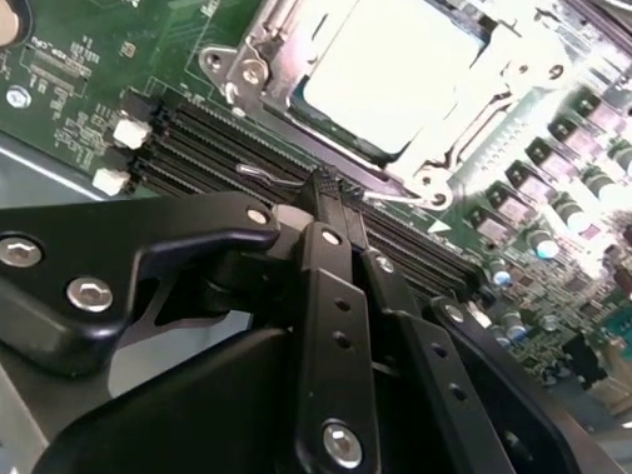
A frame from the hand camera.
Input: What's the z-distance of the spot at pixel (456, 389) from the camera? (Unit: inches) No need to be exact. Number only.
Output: 3
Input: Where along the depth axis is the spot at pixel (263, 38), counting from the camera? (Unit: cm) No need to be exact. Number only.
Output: 15
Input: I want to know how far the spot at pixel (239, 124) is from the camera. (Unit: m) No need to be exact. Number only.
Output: 0.17
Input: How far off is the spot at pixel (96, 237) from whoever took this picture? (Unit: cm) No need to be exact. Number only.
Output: 8
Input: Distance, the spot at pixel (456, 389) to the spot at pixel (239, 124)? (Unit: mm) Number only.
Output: 118
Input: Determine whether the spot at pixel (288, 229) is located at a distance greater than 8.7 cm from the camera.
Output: Yep.
